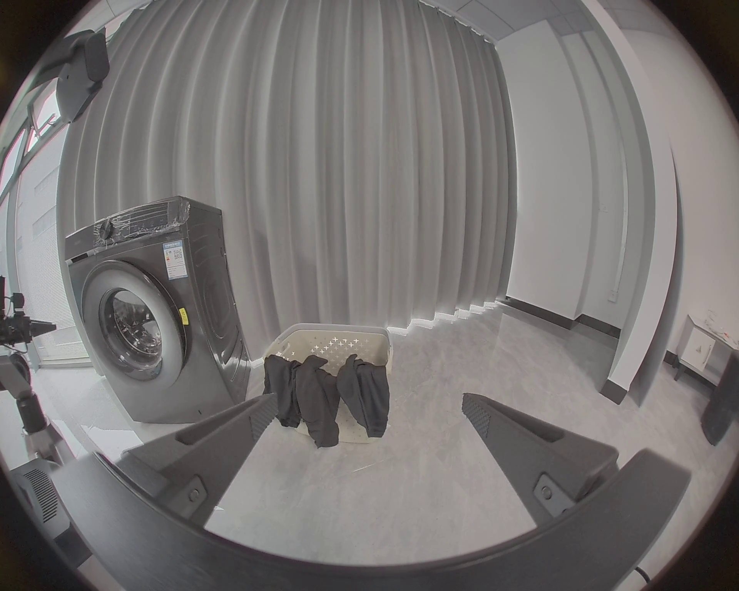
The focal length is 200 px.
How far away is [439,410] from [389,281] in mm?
790

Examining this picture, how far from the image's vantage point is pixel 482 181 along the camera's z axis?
1.281 m

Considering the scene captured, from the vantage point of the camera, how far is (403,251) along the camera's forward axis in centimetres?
123.3

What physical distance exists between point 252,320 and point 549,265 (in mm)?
2257

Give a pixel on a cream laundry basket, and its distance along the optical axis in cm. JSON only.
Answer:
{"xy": [339, 343], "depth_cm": 75.2}

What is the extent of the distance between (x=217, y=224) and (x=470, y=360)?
1.451 meters

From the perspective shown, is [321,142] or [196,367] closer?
[196,367]

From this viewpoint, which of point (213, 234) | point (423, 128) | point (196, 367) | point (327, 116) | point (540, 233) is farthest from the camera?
point (540, 233)

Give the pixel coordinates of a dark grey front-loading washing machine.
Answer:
(154, 308)

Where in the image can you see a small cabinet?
(698, 349)

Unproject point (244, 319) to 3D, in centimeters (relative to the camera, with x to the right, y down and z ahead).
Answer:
(-65.7, 12.8, 94.7)

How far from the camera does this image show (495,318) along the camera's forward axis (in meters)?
1.548

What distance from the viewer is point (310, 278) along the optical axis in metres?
1.059

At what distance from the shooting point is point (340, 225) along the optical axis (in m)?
1.042

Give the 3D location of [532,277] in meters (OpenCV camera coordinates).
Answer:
(1.513, -0.160, 1.534)

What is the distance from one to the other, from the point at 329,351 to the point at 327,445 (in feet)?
1.156

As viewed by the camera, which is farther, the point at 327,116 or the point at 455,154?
the point at 455,154

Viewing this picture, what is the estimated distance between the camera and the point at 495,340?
121.6cm

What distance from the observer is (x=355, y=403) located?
1.502ft

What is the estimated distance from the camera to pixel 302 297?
111.0 cm
